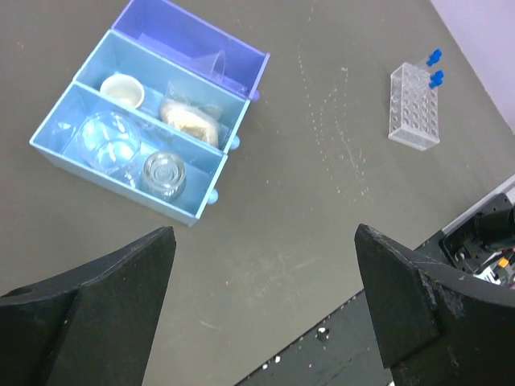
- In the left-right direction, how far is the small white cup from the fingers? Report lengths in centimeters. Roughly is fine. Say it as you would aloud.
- Sixteen centimetres left
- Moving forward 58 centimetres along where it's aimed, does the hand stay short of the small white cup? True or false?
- False
